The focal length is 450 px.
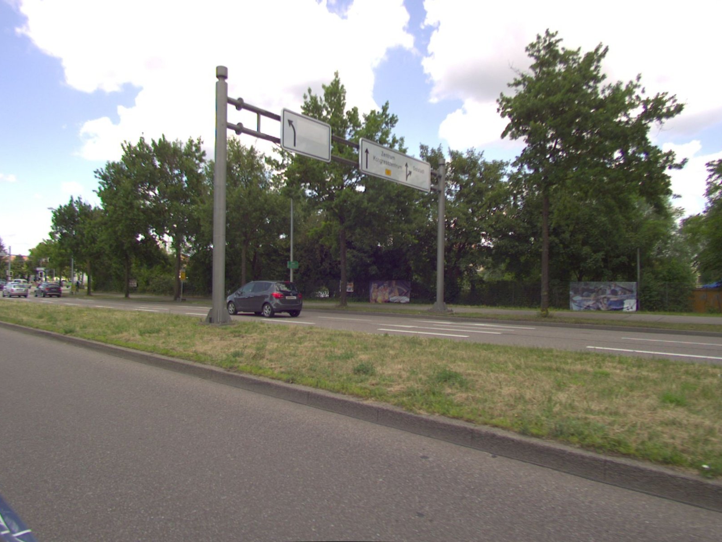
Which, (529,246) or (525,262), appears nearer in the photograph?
(529,246)

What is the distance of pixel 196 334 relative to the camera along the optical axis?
10.6m

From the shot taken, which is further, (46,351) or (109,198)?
(109,198)

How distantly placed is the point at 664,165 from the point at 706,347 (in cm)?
657

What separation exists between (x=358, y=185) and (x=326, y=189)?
1587 mm

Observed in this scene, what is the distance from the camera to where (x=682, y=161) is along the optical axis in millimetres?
14290

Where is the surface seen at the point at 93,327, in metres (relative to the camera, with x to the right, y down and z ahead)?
(-7.39, 1.51, 12.12)

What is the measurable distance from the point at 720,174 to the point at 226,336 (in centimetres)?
2951

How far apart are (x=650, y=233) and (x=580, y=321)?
41.6ft

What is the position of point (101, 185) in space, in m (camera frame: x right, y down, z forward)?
(-21.57, -6.90, 36.52)

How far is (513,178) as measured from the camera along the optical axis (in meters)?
19.3

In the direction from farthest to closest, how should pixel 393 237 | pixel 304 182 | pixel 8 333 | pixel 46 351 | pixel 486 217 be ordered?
pixel 486 217 > pixel 393 237 > pixel 304 182 > pixel 8 333 > pixel 46 351

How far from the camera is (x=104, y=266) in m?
48.4

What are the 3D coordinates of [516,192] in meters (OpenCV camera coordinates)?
(6.86, -3.39, 20.23)

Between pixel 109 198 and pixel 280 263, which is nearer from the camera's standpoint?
pixel 109 198

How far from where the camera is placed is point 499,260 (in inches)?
1159

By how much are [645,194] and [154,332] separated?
53.2 ft

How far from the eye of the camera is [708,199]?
92.0 feet

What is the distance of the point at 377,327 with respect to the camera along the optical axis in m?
15.6

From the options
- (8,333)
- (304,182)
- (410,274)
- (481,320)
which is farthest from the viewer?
(410,274)

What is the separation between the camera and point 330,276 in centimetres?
3708

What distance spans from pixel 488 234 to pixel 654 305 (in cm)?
961

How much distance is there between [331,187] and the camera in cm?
2220
